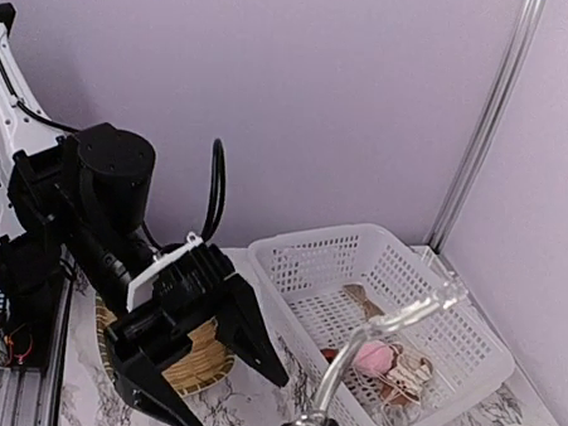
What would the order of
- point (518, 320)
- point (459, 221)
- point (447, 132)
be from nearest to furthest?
point (518, 320) < point (447, 132) < point (459, 221)

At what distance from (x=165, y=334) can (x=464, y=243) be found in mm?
727

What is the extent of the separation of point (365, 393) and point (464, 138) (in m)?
0.536

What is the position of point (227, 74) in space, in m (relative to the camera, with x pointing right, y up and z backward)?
(-0.088, 0.212, -0.644)

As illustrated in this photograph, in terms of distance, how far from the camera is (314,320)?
654mm

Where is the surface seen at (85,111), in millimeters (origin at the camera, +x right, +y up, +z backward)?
(-311, 158, -619)

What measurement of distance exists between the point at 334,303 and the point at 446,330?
0.616ft

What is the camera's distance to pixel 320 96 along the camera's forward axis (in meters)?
0.697

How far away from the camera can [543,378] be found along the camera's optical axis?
609 millimetres

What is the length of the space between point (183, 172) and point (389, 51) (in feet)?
1.316

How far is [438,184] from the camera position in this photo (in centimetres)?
86.2

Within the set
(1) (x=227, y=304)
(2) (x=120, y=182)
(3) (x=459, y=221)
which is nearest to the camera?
(2) (x=120, y=182)

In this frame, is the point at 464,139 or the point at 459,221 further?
the point at 459,221

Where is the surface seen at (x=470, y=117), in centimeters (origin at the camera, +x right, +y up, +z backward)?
(36.4, 18.8, -78.5)

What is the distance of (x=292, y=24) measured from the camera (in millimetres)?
619

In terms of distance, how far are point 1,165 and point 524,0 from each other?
845 millimetres

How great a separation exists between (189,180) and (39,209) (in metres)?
0.418

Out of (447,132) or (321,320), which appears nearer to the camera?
(321,320)

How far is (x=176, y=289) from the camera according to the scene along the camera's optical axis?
26.4 cm

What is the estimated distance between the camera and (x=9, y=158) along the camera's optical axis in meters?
0.327

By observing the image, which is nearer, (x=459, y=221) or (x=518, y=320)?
(x=518, y=320)

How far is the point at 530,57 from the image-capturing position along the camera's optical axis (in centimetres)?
67.8

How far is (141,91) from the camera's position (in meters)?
0.627
